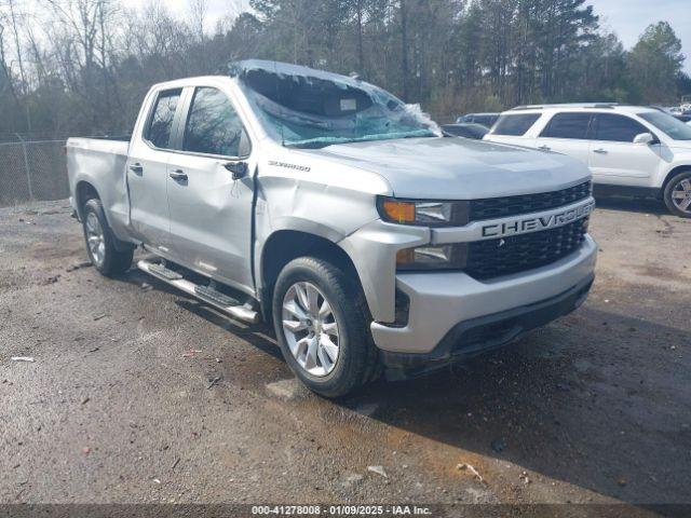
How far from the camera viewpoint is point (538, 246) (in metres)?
3.45

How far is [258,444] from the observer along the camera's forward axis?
10.8 ft

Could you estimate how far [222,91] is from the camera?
4.44m

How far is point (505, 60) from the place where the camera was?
166 ft

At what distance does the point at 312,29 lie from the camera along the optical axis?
1170 inches

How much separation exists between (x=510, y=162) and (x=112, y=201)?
4.02 metres

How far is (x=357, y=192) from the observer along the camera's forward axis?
10.5ft

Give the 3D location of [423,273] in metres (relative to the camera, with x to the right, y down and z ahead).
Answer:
(0.40, 0.08, 3.09)

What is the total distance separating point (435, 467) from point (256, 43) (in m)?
26.6

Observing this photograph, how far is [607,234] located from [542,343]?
4639mm

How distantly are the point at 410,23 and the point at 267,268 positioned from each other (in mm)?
41722

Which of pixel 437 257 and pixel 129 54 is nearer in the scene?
pixel 437 257

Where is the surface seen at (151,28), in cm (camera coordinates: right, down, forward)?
(-922, -1097, 2855)

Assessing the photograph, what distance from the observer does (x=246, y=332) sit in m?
4.94

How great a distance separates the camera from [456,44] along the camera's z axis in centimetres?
4822

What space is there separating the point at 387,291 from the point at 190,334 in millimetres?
2439

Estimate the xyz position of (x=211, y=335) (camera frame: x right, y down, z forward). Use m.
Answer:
(-1.10, 0.62, 4.92)

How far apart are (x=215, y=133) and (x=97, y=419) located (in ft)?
7.06

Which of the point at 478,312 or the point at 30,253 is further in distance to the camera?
the point at 30,253

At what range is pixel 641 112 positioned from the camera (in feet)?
33.0

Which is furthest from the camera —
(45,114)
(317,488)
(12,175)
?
(45,114)

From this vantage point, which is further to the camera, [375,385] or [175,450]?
[375,385]

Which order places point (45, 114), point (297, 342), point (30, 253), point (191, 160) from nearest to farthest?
point (297, 342), point (191, 160), point (30, 253), point (45, 114)
